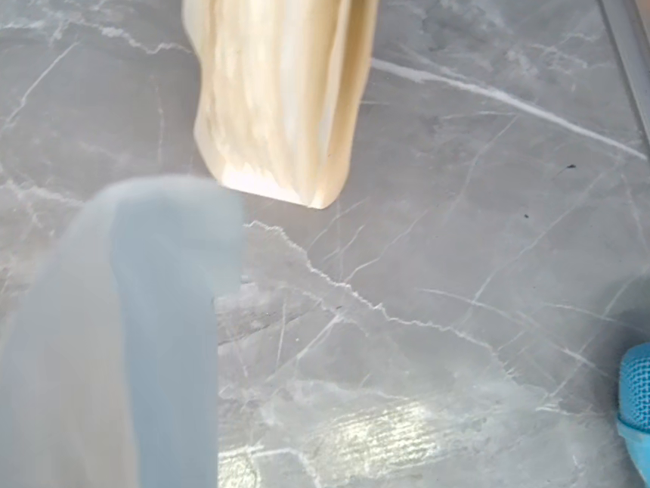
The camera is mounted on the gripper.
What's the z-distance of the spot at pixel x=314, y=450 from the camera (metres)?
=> About 0.256 metres.
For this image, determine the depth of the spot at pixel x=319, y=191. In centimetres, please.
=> About 22.6 centimetres.
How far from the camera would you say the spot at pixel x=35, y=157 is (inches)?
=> About 9.7 inches.
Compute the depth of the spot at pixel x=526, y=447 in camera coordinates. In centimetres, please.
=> About 27.0 centimetres.
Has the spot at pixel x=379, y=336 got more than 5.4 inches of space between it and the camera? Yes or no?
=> Yes.
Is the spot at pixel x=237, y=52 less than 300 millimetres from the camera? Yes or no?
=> Yes.
